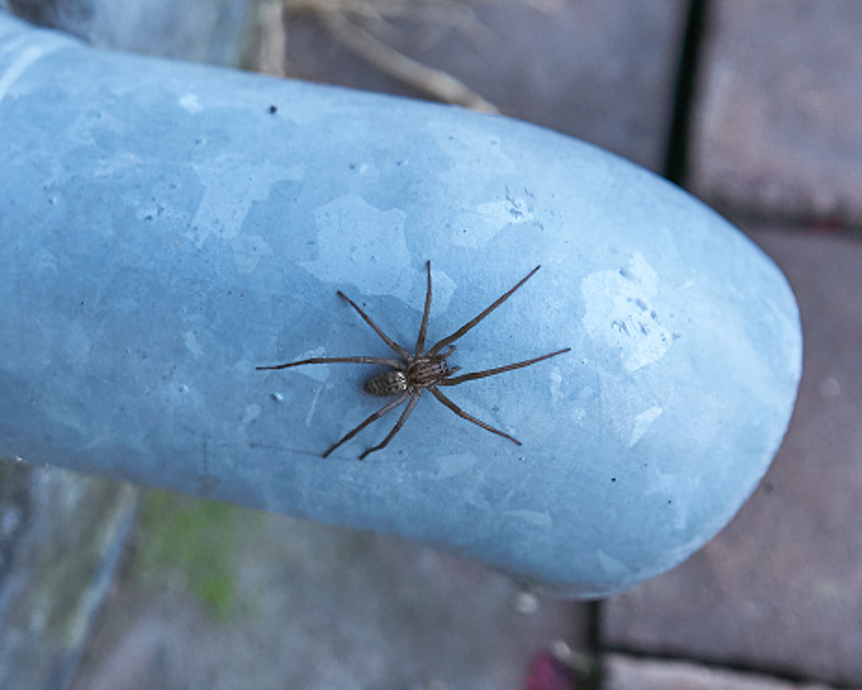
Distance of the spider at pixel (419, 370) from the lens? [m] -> 0.177 m.
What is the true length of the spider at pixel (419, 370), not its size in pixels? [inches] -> 1.9 in.
